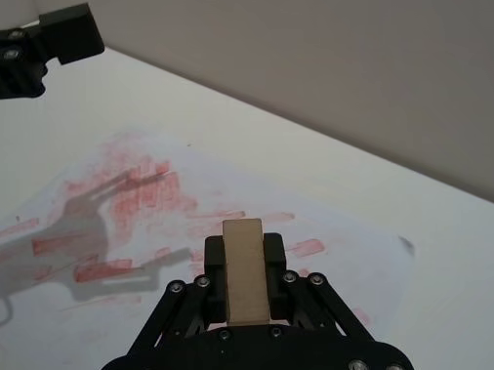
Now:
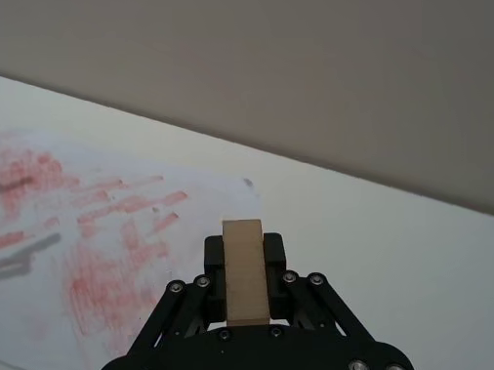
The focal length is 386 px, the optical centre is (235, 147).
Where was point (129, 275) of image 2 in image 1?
hidden
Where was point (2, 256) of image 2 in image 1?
[109, 285]
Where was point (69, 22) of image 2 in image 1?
[201, 16]
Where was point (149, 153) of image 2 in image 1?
[279, 180]
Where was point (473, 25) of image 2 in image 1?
out of view
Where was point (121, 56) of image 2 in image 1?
[255, 58]
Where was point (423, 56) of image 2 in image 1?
out of view
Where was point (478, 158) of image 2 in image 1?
out of view
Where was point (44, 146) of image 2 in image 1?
[162, 155]
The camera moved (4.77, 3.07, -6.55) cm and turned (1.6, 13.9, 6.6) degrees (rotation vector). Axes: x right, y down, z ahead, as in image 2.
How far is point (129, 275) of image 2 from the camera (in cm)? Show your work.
In image 1: hidden, so can't triangulate
Estimated depth ≈ 29.1 cm
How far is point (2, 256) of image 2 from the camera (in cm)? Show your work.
In image 1: (109, 285)
Lens distortion: small
Corrected for the turn = (109, 285) rotated by (-1.6, -13.9, -6.6) degrees = (13, 335)
Disparity in y = 335 - 256 = 79 px
Pixels from centre = 335 - 147 = 188 px
Depth = (focal length · move down - pixels from centre · move ahead) / disparity = (386 · 3.07 - 188 · (-6.55)) / 79 = (1185.02 - (-1231.4)) / 79 = 2416.42 / 79 = 30.6 cm
